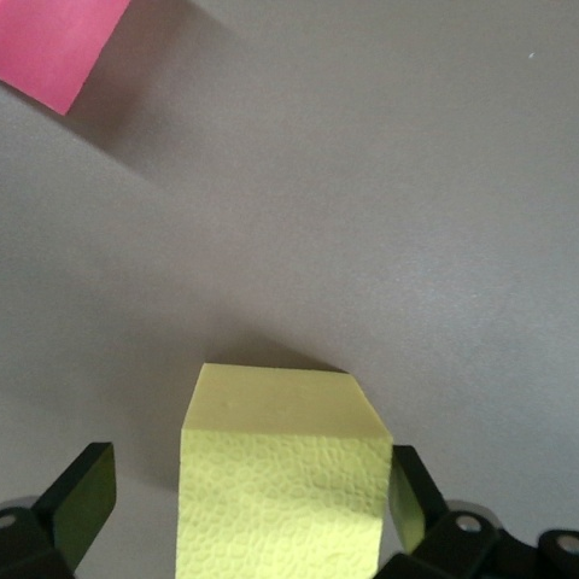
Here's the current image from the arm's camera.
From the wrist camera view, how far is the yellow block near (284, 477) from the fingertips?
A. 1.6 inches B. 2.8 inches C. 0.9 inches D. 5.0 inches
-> A
